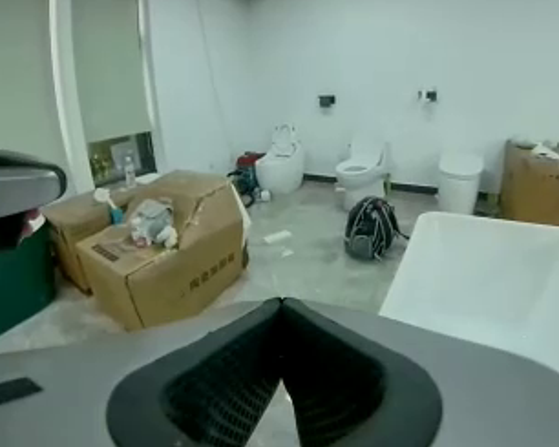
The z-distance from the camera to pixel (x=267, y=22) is 2.95 meters.
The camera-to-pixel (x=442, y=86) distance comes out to 2.27 meters.
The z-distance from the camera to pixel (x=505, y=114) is 2.05 meters.
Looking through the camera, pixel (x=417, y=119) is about 2.56 meters away.
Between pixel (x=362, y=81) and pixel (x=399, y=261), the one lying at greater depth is pixel (x=362, y=81).
